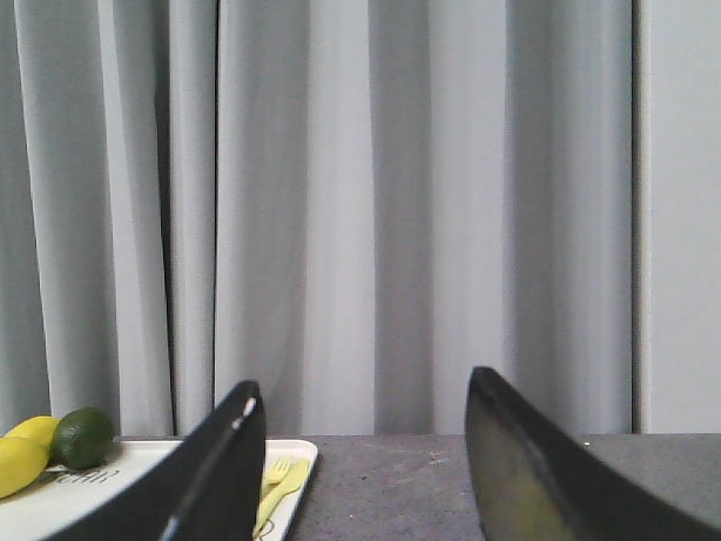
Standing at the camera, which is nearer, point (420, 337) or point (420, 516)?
point (420, 516)

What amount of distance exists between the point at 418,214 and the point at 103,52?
448mm

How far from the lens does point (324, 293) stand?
0.80 metres

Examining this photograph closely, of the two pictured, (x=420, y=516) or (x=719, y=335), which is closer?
(x=420, y=516)

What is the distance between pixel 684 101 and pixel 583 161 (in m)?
0.13

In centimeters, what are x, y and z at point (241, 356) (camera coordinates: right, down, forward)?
(-16.2, 11.6, 78.9)

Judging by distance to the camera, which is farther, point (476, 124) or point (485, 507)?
point (476, 124)

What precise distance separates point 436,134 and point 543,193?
0.16 metres

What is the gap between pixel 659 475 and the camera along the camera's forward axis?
2.050ft

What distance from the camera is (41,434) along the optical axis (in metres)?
0.69

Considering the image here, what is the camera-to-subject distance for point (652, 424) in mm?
736

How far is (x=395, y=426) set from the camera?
0.80 meters

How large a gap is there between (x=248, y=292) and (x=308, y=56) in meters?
0.32

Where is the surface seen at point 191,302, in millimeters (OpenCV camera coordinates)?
(-225, 42, 774)

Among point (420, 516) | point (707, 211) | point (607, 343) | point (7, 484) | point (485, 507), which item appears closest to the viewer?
point (485, 507)

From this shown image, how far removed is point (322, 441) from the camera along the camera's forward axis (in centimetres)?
75.3

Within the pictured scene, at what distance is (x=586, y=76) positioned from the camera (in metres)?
0.71

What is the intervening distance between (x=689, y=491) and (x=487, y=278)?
0.31 m

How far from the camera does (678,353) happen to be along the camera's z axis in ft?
2.36

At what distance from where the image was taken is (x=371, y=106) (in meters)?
0.72

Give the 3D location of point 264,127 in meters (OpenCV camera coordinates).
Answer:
(-0.126, -0.189, 0.759)

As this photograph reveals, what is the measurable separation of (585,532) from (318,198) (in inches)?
28.97

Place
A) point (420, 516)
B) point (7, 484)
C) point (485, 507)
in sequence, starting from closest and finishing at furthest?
point (485, 507)
point (420, 516)
point (7, 484)
